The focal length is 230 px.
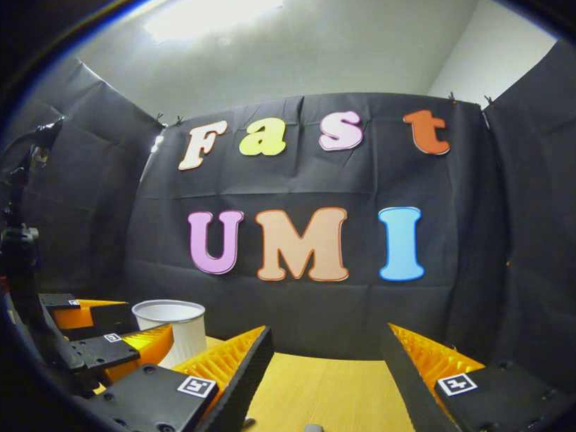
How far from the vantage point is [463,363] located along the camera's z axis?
0.206ft

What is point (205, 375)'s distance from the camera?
7.7 cm

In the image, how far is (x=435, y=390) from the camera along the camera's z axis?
48 millimetres

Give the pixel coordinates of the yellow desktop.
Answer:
(341, 396)

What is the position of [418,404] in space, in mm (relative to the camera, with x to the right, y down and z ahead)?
(52, 88, 53)

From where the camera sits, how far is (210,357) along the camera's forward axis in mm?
95

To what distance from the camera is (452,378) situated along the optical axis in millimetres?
48

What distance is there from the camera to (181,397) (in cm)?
4.9

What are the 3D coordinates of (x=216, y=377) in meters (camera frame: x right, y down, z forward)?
(-0.036, 0.079, 0.076)

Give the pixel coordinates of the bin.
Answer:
(176, 326)

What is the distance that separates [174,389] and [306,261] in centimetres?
58.9

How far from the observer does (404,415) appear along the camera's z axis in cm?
23.6

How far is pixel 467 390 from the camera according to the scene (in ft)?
0.126
